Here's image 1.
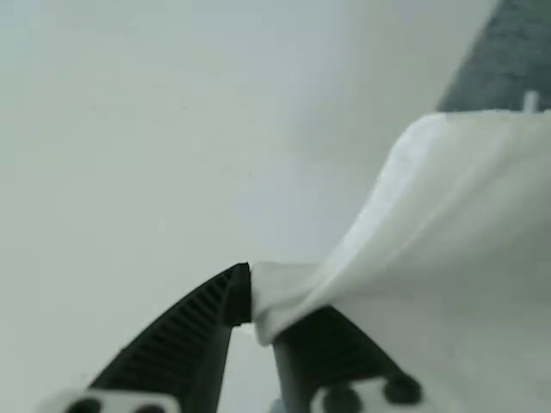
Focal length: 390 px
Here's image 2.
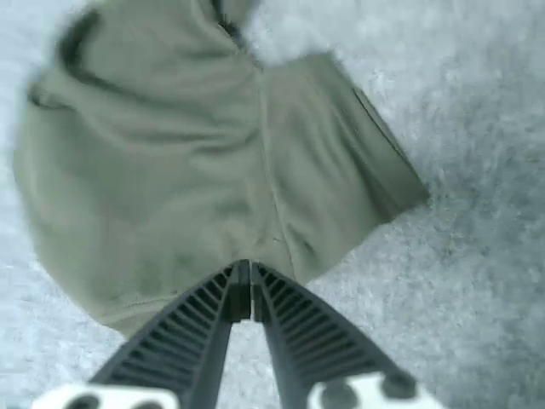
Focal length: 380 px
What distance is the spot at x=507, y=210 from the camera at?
20.6 cm
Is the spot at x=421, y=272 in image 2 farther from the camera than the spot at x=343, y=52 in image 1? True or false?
False
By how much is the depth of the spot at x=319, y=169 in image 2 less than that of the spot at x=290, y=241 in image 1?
6.8 cm
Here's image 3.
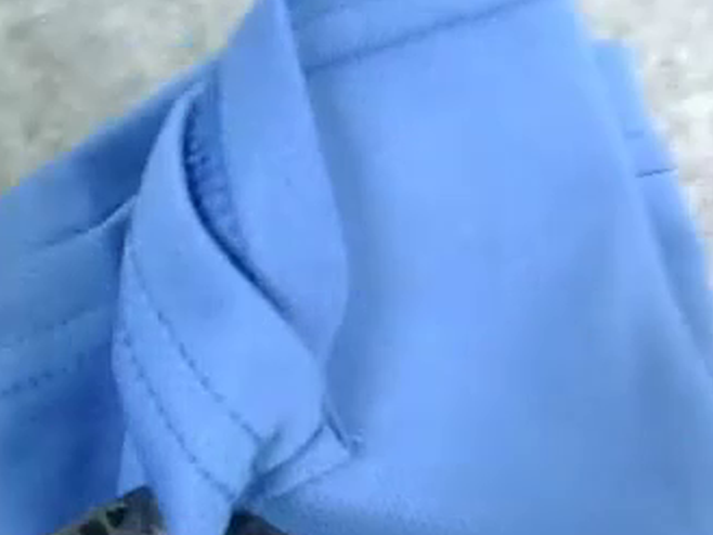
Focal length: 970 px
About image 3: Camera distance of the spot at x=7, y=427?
14.8 cm
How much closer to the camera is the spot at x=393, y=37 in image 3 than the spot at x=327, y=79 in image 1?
9.9 cm
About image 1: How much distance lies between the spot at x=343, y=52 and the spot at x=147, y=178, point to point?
15.6 cm
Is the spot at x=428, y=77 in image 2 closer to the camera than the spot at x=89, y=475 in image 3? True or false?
False
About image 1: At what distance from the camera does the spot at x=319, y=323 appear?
10.2 cm
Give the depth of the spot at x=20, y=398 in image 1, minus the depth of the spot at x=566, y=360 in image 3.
13.3 cm
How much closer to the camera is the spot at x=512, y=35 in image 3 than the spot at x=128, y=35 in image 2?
13.1 cm
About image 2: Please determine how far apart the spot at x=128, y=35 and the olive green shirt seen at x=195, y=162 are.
12.3 cm
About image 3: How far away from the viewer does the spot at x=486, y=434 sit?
16.3 cm
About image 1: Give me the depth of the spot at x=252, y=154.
27.3 cm
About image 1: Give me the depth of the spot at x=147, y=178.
26.5 cm
